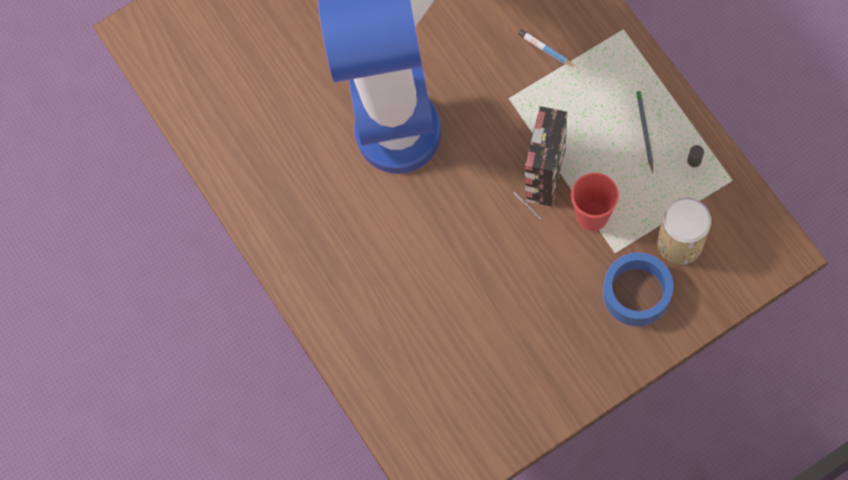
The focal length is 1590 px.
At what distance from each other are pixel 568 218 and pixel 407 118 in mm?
295

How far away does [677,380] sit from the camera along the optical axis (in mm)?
2926

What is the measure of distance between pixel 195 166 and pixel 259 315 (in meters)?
0.65

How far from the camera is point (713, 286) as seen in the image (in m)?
2.31

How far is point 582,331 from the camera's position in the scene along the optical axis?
2302mm

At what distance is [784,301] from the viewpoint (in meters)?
2.95

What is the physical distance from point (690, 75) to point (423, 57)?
0.84 metres

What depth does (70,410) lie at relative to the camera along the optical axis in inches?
117.73

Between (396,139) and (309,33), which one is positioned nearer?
(396,139)

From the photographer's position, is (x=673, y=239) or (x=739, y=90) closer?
(x=673, y=239)

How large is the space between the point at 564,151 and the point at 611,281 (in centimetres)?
21.7

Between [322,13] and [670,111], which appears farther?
[670,111]

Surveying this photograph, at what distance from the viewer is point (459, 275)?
2339mm

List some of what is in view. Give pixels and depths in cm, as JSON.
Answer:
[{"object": "pencil", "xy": [645, 129], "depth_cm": 237.4}, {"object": "cylinder", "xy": [695, 156], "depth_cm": 232.4}]

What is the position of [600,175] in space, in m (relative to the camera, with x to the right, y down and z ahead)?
(0.252, -0.092, 2.262)

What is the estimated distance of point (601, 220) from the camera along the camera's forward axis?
7.453 ft

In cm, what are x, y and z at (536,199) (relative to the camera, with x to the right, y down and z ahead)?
(16.6, -6.0, 234.1)

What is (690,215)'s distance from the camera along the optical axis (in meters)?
2.21
